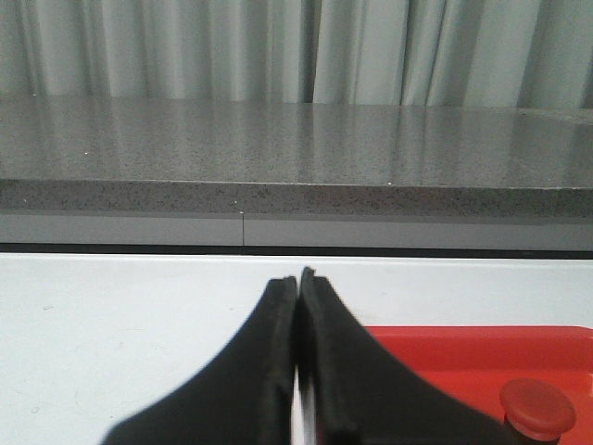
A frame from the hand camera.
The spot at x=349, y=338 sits 87mm from the camera.
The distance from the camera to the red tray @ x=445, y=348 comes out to 382mm.
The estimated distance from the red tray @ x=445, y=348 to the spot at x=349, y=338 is 330mm.
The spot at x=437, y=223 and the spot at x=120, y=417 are 404mm apart.
